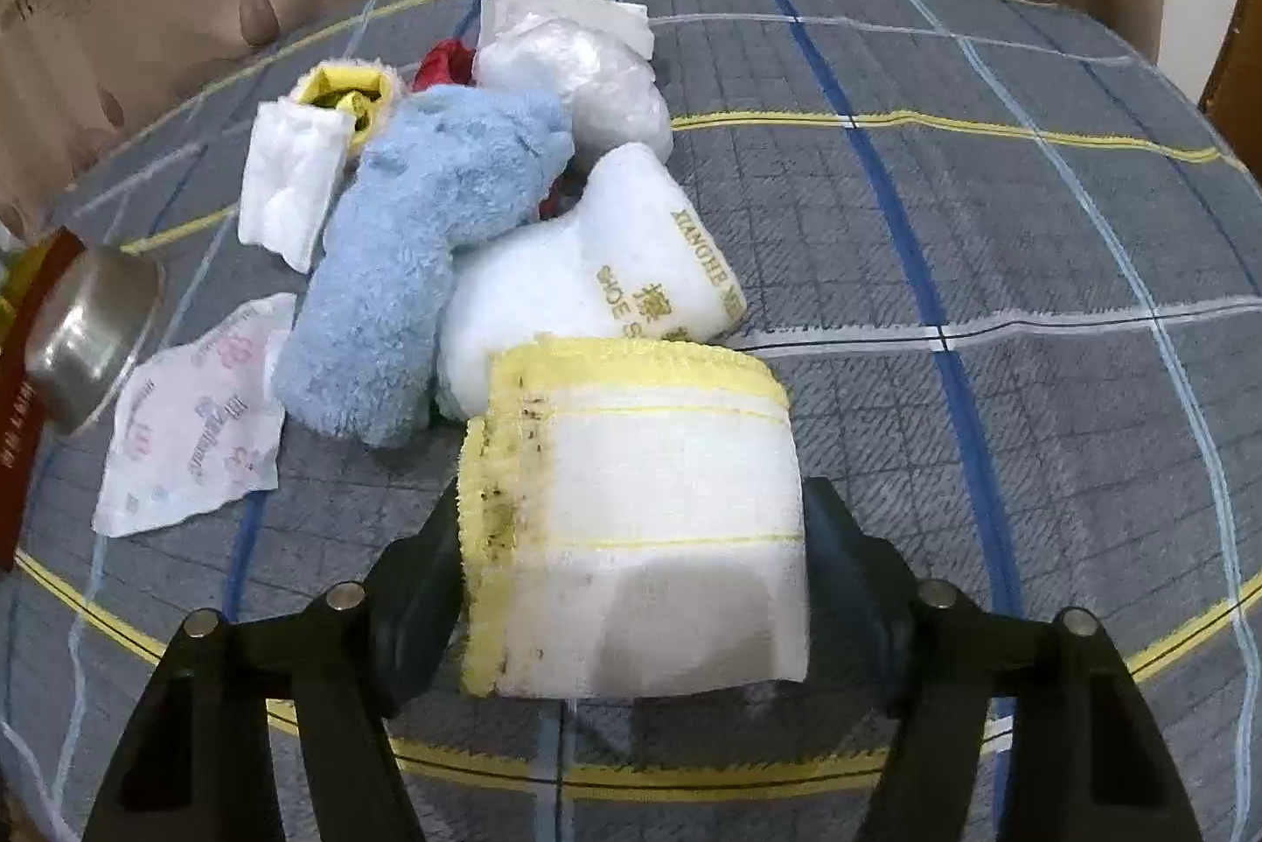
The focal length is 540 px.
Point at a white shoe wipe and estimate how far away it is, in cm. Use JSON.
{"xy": [590, 279], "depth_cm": 13.1}
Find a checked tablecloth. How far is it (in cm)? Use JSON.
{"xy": [1036, 244], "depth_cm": 15.5}
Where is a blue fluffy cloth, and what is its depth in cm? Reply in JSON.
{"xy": [420, 262], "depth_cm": 11.8}
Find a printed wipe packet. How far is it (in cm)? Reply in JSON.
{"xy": [197, 419], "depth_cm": 13.6}
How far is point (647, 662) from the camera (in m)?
0.081
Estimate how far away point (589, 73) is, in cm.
15.6
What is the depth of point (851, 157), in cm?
18.7
